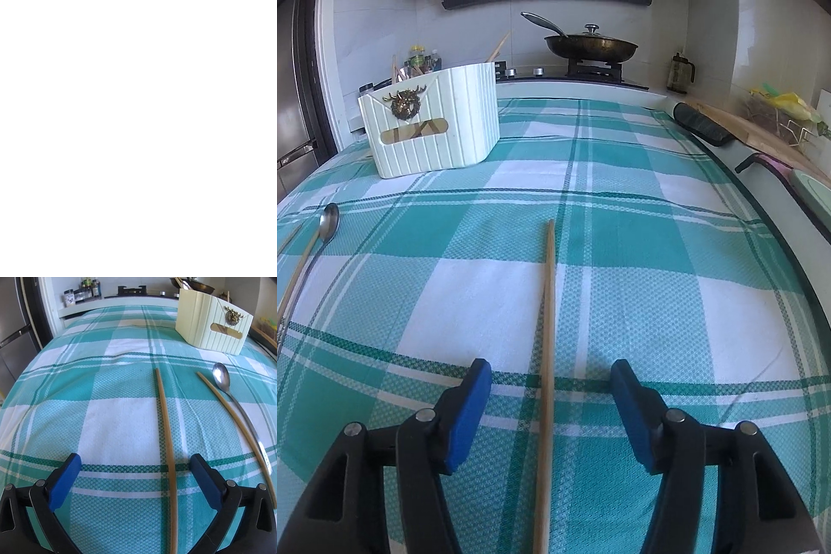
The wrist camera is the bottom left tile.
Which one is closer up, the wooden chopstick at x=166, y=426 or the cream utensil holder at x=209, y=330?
the wooden chopstick
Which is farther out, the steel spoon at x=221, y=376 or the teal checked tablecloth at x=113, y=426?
the steel spoon
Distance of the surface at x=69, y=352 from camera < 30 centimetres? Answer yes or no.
yes
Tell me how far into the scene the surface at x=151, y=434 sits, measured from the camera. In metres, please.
0.124 metres
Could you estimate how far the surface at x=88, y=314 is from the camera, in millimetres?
433 millimetres
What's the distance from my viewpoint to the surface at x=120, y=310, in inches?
16.9 inches
